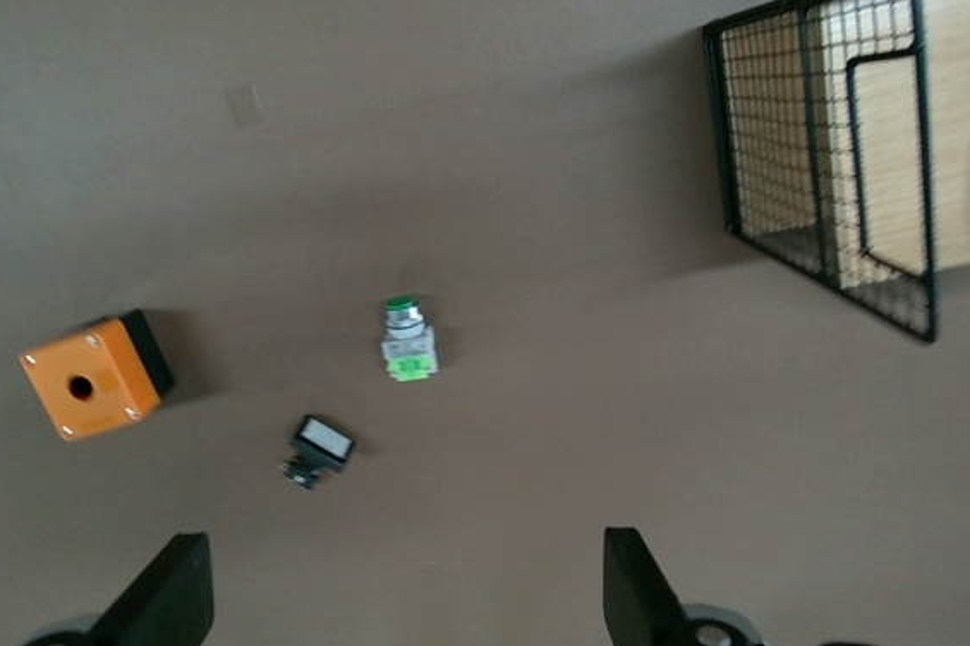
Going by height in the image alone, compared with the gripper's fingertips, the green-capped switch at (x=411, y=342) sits higher.
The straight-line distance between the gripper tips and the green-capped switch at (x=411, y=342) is 0.37 m.
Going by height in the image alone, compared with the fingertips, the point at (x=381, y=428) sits higher.
